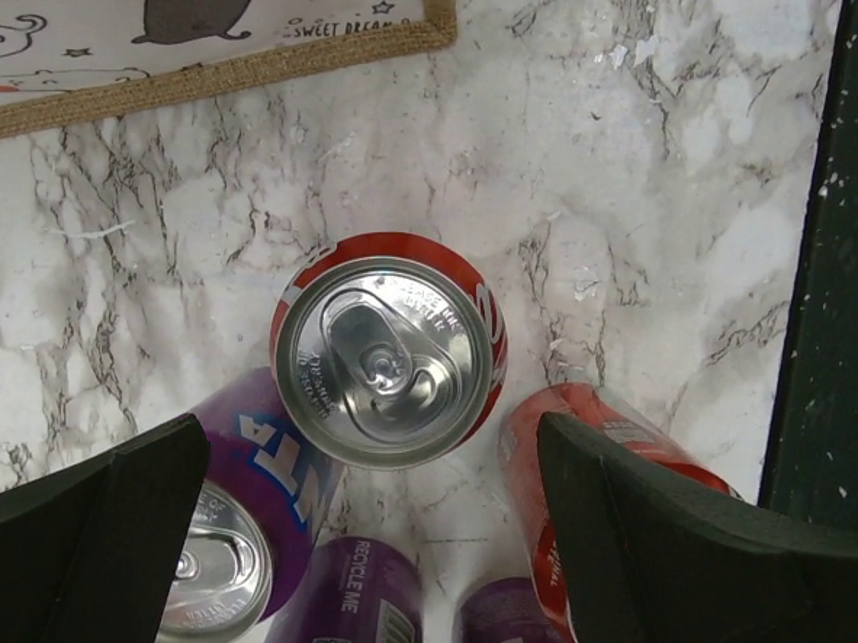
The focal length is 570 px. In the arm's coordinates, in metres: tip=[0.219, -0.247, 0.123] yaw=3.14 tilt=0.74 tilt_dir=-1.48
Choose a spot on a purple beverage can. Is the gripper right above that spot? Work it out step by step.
Purple beverage can: at (346, 639)
Where the gripper would land: (371, 426)
Offset right in the image ~ -0.015 m
Offset up in the image ~ -0.086 m
Image right, in the arm's axes = (cos(yaw), sin(yaw)) = (cos(3.14), sin(3.14)) = (-1.000, 0.002)
Image up, in the arm's axes = (-sin(yaw), cos(yaw)) = (-0.002, -1.000)
Move = offset right * image right + offset up * image up = -0.015 * (-1.000, 0.002) + (-0.086) * (-0.002, -1.000) = (0.015, 0.086) m
New position = tip + move = (0.219, -0.247) + (0.015, 0.086) = (0.234, -0.161) m
Distance to move = sqrt(0.015**2 + 0.086**2) = 0.087 m
Lined up (within 0.02 m)? 0.087 >= 0.02, so no
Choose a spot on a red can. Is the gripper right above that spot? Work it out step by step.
Red can: at (388, 333)
Where the gripper would land: (371, 426)
Offset right in the image ~ 0.005 m
Offset up in the image ~ 0.025 m
Image right, in the arm's axes = (cos(yaw), sin(yaw)) = (cos(3.14), sin(3.14)) = (-1.000, 0.002)
Image up, in the arm's axes = (-sin(yaw), cos(yaw)) = (-0.002, -1.000)
Move = offset right * image right + offset up * image up = 0.005 * (-1.000, 0.002) + 0.025 * (-0.002, -1.000) = (-0.005, -0.025) m
New position = tip + move = (0.219, -0.247) + (-0.005, -0.025) = (0.214, -0.272) m
Distance to move = sqrt((-0.005)**2 + (-0.025)**2) = 0.025 m
Lined up (within 0.02 m)? 0.025 >= 0.02, so no
